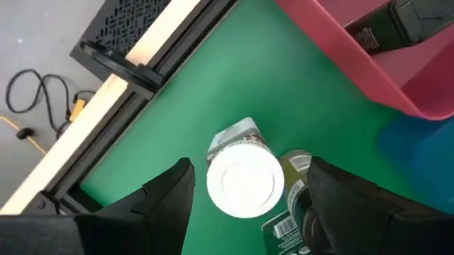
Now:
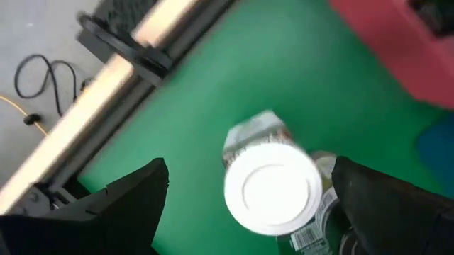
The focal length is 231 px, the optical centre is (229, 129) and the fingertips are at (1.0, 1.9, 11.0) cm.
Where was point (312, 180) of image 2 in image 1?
[276, 173]
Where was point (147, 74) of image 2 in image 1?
[140, 90]
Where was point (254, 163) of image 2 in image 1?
[229, 161]
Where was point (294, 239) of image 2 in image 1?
[276, 229]
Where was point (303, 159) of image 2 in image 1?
[268, 155]
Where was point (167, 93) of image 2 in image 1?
[158, 106]
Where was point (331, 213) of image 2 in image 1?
[298, 199]
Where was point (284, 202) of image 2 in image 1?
[254, 190]
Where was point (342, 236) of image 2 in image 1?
[305, 214]
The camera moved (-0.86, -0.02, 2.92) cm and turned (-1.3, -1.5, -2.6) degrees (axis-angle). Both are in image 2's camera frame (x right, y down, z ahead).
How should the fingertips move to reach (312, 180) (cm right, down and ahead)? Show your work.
Same point in image 1: (276, 173)
Lens distortion: small
Corrected for the turn = (276, 173) rotated by (1.3, 1.5, 2.6) degrees = (280, 170)
Shift in x = 280 − 312 = -32 px
Pixels from centre = 280 − 229 = 51 px
Depth = (focal length × move right − pixels from centre × move ahead) / shift = (231 × (-0.86) − 51 × 2.92) / (-32) = (-198.66 − 148.92) / (-32) = -347.58 / (-32) = 10.9 cm
Right of the camera = (x − centre x) × depth / focal length = (312 − 229) × 10.9 / 231 = 3.9 cm
Down from the camera = (y − centre y) × depth / focal length = (180 − 129) × 10.9 / 231 = 2.4 cm
Offset = (right, down, depth) − fingertips = (3.9, 2.4, 10.9) − (1.0, 1.9, 11.0) = (2.9, 0.5, -0.1) cm
Is that point where the fingertips would close? maybe
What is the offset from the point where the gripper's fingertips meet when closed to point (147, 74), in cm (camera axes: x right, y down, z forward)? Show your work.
Same point in image 1: (140, 90)
Lens distortion: small
Corrected for the turn = (140, 90) rotated by (1.3, 1.5, 2.6) degrees = (148, 81)
Shift in y = 81 − 74 = 7 px, too small to triangulate
Depth ≈ 18.7 cm
Right of the camera = (x − centre x) × depth / focal length = (147 − 229) × 18.7 / 231 = -6.6 cm
Down from the camera = (y − centre y) × depth / focal length = (74 − 129) × 18.7 / 231 = -4.5 cm
Offset = (right, down, depth) − fingertips = (-6.6, -4.5, 18.7) − (1.0, 1.9, 11.0) = (-7.6, -6.4, 7.7) cm
Is that point where the fingertips would close? no
